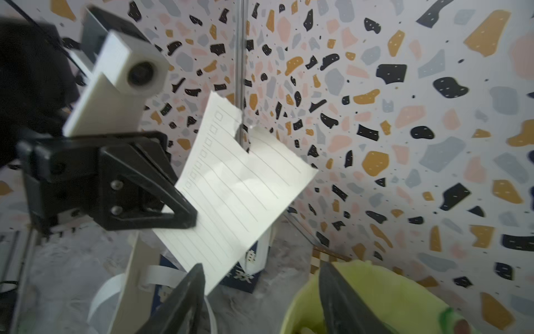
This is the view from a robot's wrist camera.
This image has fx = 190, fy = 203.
Q1. According to the camera on the gripper, do we move up or down to point at the lined white receipt scrap?
A1. up

Q2. how much do we shift the wrist sideways to center the fingers on the lined white receipt scrap
A2. left: 0.7 inches

Q3. i need the depth for the lined white receipt scrap
A3. 5.0 inches

